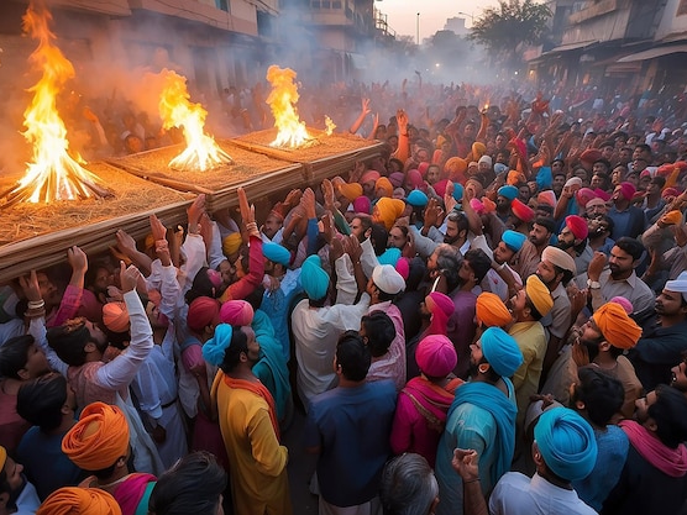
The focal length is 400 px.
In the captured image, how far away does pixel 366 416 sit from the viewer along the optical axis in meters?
2.70

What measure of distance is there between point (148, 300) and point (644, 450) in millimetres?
3744

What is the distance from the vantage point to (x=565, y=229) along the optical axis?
15.8ft

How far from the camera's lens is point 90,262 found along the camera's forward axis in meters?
4.10

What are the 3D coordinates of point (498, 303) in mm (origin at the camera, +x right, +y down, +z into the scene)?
(1306, 387, 3409)

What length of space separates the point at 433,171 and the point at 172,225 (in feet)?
17.1

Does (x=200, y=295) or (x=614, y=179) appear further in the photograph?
(x=614, y=179)

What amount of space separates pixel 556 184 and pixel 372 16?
166ft

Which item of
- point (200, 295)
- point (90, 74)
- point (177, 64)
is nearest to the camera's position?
point (200, 295)

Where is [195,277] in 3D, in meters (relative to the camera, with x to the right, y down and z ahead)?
(-1.49, 0.20, 3.92)

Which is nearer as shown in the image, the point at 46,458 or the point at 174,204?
the point at 46,458

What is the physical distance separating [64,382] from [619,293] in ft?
16.1

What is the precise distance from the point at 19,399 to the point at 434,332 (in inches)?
118

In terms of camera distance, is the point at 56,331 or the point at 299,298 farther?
the point at 299,298

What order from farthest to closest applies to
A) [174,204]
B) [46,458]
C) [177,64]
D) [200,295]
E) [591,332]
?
[177,64]
[174,204]
[200,295]
[591,332]
[46,458]

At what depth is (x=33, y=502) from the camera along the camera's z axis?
6.97 feet

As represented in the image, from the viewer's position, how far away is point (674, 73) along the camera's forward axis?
2076 centimetres

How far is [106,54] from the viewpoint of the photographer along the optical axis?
10.7m

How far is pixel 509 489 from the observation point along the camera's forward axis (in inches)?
87.7

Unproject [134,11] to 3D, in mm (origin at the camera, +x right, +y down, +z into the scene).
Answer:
(-6143, -7200, 11354)

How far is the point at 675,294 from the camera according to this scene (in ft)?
11.8

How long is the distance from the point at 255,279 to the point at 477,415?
89.3 inches

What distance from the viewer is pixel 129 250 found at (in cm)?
388
